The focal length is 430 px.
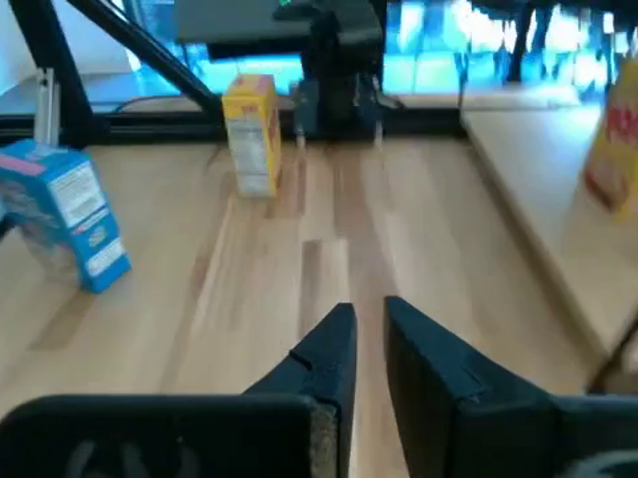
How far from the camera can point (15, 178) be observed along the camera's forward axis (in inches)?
12.92

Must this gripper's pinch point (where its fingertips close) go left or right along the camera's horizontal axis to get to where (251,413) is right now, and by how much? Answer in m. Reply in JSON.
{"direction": "left", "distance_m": 0.019}

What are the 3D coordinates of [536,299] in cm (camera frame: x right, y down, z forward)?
(19.0, 5.3, 37.0)

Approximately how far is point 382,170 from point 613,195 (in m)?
0.25

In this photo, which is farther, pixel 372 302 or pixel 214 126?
pixel 214 126

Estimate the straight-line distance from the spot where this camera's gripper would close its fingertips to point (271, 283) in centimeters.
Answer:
29.3

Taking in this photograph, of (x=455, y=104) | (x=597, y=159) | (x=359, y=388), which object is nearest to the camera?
(x=359, y=388)

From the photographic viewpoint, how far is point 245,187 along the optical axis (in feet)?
1.64

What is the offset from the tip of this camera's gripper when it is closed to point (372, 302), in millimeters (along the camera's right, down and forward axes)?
(34, 36, 265)

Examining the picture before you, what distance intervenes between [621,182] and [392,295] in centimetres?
22.5

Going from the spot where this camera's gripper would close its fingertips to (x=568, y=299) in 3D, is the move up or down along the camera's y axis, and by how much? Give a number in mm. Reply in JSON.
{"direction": "down", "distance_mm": 27}

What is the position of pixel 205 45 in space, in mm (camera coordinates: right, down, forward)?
(-226, -385, 859)

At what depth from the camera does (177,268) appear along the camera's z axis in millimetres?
415

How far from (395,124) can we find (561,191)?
0.849 ft

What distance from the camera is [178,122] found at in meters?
0.63

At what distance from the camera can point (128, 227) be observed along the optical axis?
469mm

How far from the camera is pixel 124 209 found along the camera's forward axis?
49.6 cm

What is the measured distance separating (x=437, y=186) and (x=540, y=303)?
19.7cm

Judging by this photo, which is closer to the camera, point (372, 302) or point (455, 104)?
point (372, 302)

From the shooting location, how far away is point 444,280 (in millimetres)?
392

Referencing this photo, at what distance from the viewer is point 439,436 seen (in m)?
0.07

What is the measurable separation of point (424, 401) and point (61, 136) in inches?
26.25

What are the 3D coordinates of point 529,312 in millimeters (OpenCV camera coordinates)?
(178, 62, 359)

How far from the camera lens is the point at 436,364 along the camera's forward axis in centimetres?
6.9

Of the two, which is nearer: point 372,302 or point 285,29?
point 372,302

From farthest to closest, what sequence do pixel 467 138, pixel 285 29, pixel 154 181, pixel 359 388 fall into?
pixel 285 29 > pixel 467 138 > pixel 154 181 > pixel 359 388

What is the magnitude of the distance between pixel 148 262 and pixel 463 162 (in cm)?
39.7
